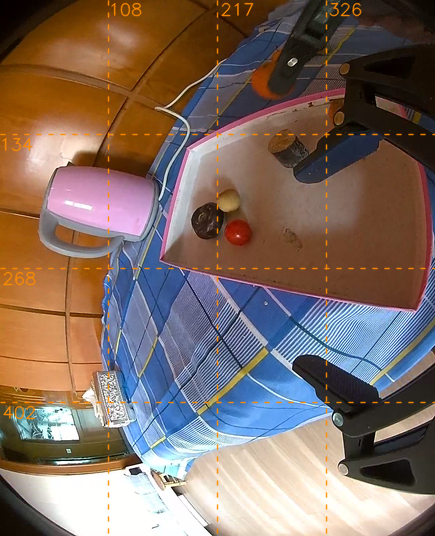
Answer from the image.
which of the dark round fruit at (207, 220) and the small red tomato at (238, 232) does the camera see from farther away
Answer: the dark round fruit
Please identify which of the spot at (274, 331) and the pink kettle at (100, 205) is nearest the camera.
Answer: the spot at (274, 331)
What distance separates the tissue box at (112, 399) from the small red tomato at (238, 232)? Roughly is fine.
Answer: 572 mm
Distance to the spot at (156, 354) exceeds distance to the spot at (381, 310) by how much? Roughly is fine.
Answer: 212 mm
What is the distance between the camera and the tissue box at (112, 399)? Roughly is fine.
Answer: 419 mm
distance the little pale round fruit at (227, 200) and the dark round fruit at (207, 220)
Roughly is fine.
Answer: 35 mm
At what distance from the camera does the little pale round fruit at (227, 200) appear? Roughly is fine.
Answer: 209 mm
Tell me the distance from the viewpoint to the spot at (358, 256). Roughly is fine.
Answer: 133 mm
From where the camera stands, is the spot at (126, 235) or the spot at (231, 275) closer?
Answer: the spot at (231, 275)
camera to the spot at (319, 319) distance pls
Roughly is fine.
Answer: 153 mm
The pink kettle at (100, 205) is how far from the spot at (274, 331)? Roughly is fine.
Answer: 360 mm
